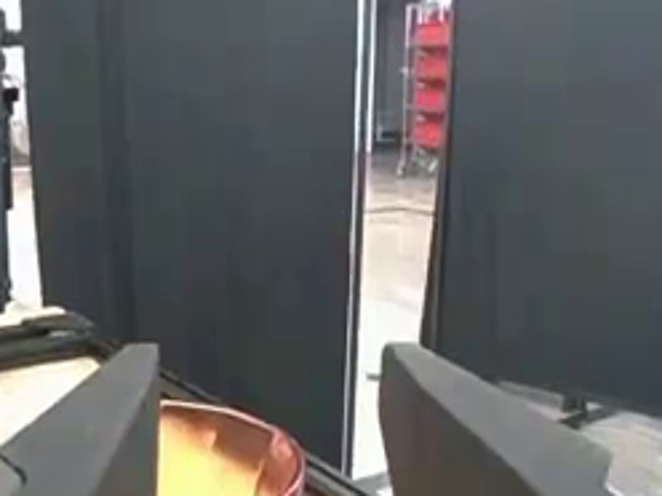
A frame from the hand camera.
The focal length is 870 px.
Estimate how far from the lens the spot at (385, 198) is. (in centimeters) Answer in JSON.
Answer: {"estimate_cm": 459.6}
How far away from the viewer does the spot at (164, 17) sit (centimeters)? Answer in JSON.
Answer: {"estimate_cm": 171.3}
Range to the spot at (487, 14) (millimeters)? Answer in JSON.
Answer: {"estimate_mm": 2899}
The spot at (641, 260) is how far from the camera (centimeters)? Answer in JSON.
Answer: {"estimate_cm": 276.1}
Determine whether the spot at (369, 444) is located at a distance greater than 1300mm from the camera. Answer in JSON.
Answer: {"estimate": true}
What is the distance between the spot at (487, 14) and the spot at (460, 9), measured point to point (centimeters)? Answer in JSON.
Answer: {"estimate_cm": 10.0}
